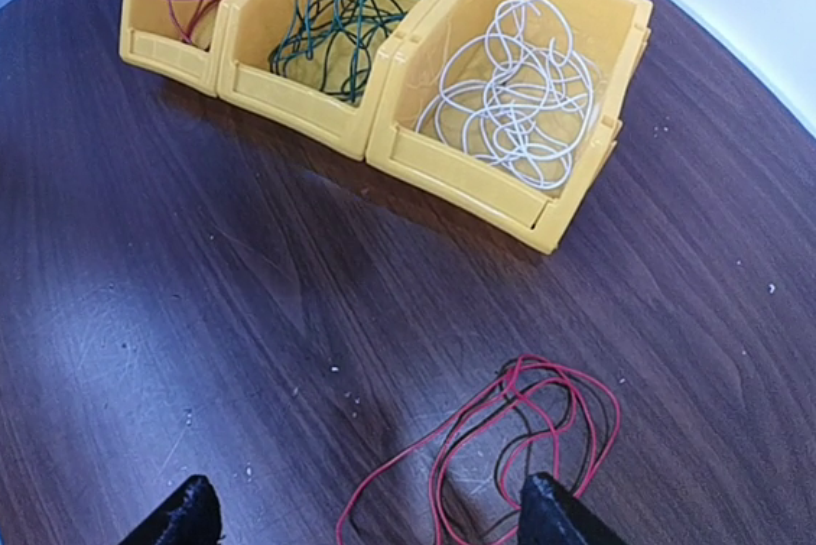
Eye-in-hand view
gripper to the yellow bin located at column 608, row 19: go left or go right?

right

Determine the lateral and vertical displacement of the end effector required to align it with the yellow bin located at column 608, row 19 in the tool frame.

right 6.3 inches and up 4.5 inches

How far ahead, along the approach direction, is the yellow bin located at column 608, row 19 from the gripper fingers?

9.7 inches

